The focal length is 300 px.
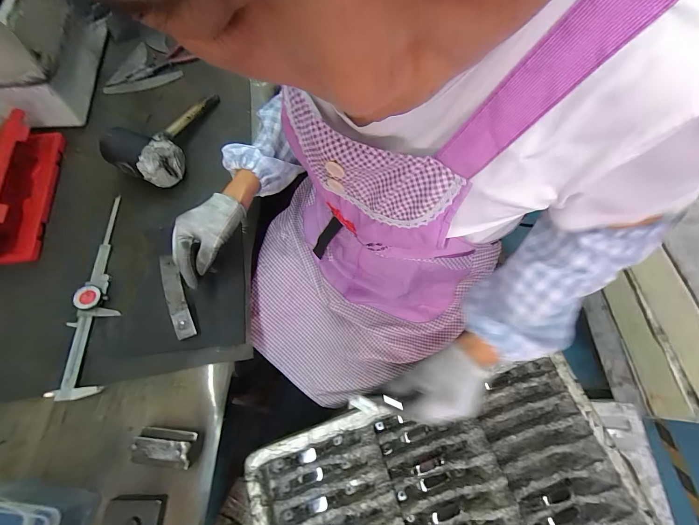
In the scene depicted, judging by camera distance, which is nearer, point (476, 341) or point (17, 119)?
point (476, 341)

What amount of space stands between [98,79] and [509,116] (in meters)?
0.854

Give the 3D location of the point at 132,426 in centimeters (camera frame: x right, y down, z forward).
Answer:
(-29.6, 22.3, 41.3)

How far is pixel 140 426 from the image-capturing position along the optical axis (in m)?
0.418

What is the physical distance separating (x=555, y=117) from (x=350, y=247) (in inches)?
12.52

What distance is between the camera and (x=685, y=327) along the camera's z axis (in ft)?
1.914

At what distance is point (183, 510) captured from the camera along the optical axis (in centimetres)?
37.9

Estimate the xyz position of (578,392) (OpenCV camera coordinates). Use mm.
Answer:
(377, 214, 500)

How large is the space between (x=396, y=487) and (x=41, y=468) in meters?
0.489

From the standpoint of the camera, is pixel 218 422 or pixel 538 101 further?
pixel 218 422

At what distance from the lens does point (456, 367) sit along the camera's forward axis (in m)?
0.369

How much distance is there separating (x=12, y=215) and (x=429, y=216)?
25.52 inches

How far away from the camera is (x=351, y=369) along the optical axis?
546mm

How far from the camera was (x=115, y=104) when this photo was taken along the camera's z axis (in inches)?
25.21

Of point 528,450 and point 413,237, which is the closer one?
point 413,237

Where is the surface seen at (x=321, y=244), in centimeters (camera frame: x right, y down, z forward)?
(-4.5, -2.8, 48.2)

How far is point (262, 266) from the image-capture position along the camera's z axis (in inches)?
22.39

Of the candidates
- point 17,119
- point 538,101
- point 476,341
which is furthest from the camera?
point 17,119

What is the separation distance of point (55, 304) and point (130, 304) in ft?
0.580

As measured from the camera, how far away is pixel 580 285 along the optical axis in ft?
1.152

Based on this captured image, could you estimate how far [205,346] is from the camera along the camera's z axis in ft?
1.469

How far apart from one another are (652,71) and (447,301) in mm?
395

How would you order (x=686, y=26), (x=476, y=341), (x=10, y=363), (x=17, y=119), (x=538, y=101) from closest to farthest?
(x=686, y=26) → (x=538, y=101) → (x=476, y=341) → (x=10, y=363) → (x=17, y=119)
